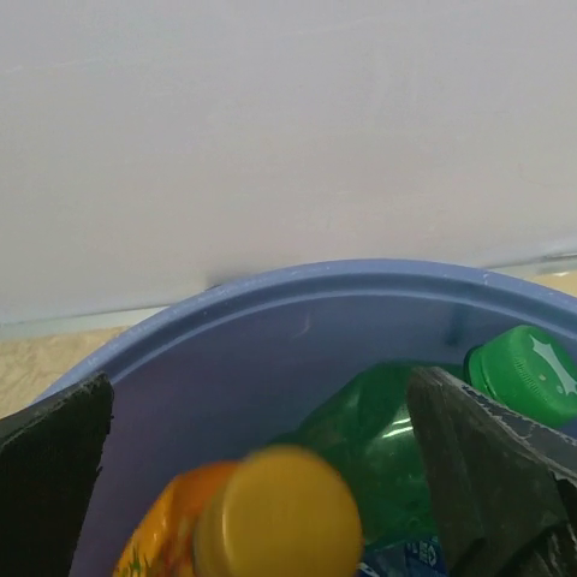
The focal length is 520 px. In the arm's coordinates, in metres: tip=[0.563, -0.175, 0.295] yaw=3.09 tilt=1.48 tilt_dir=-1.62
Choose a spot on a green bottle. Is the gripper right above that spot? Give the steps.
Green bottle: pixel (357, 429)
Where the gripper would land: (290, 449)
Offset right in the picture ≈ 0.025 m
Offset up in the picture ≈ -0.002 m
Picture right, in the arm's axes = (cos(yaw), sin(yaw)) = (cos(3.09), sin(3.09)) = (-0.999, 0.052)
Picture up, in the arm's axes = (-sin(yaw), cos(yaw)) = (-0.052, -0.999)
Move = offset right · picture right + offset up · picture up = 0.025 · (-0.999, 0.052) + (-0.002) · (-0.052, -0.999) = (-0.025, 0.003) m
Goal = tip + move = (0.563, -0.175) + (-0.025, 0.003) = (0.538, -0.172) m
Distance to move = √((-0.025)² + 0.003²) = 0.025 m
Lined up (within 0.02 m)? 0.025 ≥ 0.02, so no
